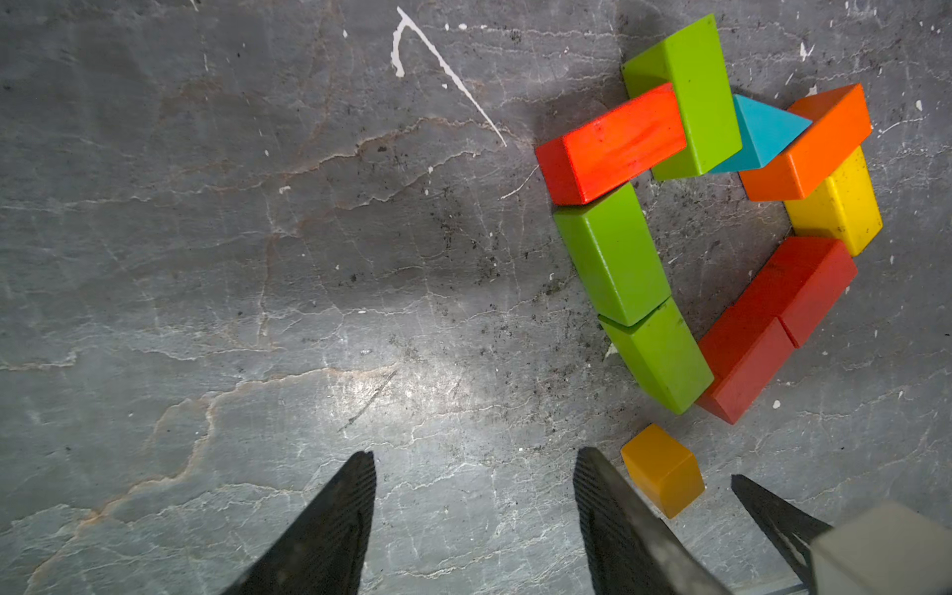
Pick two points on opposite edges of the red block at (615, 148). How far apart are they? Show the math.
True size: about 2.9 cm
Edge pixels: (599, 117), (631, 178)
Size in pixels = sqrt((631 - 599)^2 + (178 - 117)^2) = 69 px
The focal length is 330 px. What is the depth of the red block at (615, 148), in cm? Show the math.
Depth = focal length * true size / size in pixels = 330 * 2.9 / 69 = 13.9 cm
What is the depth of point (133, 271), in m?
0.131
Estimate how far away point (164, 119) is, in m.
0.126
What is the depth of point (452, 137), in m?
0.155
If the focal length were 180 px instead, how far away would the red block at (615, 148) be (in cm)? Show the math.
Depth = focal length * true size / size in pixels = 180 * 2.9 / 69 = 7.6 cm
